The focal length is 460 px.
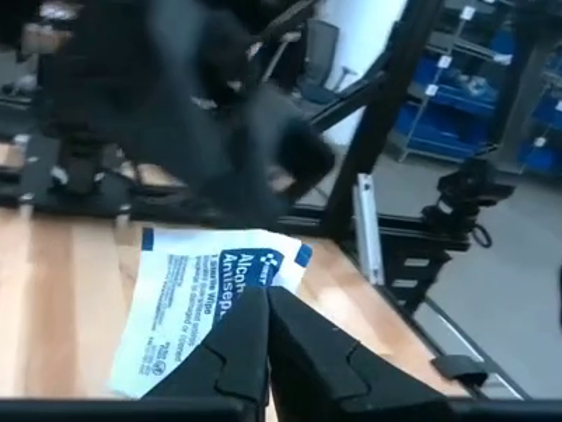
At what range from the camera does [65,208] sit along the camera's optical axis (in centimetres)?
48.4

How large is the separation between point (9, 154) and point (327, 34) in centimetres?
374.7

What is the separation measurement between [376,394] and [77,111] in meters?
0.13

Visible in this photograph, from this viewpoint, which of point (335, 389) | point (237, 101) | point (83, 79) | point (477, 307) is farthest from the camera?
point (477, 307)

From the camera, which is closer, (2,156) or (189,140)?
(189,140)

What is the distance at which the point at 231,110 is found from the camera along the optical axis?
0.624 feet

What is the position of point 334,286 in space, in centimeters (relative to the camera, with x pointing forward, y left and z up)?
(56.1, -6.3, -9.2)

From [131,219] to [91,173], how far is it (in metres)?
0.07

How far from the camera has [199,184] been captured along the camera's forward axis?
0.492 ft

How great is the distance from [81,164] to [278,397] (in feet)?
1.54

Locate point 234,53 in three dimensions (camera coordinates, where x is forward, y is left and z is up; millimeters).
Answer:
(196, 20, 67)

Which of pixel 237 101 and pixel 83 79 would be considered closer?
pixel 83 79

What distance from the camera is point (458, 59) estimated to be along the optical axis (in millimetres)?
4475

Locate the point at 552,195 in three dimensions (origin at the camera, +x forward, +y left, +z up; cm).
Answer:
(577.7, -319.1, 17.4)

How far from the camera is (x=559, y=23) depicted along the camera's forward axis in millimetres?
682

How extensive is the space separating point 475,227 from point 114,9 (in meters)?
0.77

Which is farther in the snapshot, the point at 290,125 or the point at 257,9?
the point at 290,125

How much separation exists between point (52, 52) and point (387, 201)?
325.0 centimetres

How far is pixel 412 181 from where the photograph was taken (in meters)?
3.99

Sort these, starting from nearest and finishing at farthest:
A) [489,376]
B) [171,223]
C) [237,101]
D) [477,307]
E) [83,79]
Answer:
[83,79] → [237,101] → [489,376] → [171,223] → [477,307]

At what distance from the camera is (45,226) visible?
1.544 ft

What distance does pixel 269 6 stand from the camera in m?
0.20

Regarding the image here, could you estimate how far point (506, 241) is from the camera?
3.71m
